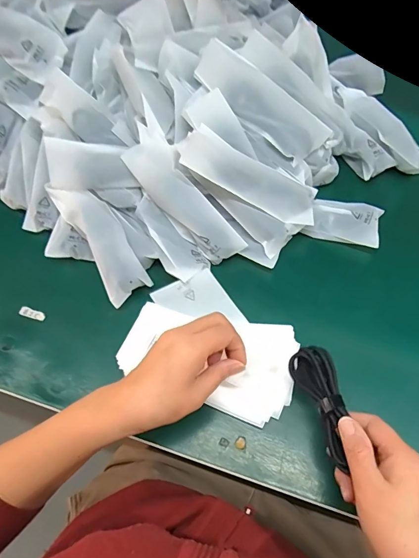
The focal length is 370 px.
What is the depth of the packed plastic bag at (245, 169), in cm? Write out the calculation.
Opposite edges: (179, 143), (313, 221)
Physical size ≈ 16.6 cm
Size in the image = √((313 - 179)² + (221 - 143)²) = 155 px
Depth = focal length · physical size / size in the image = 370 · 16.6 / 155 = 39.6 cm
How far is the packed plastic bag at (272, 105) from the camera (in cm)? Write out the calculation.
Opposite edges: (202, 51), (319, 148)
Physical size ≈ 16.7 cm
Size in the image = √((319 - 202)² + (148 - 51)²) = 152 px
Depth = focal length · physical size / size in the image = 370 · 16.7 / 152 = 40.7 cm
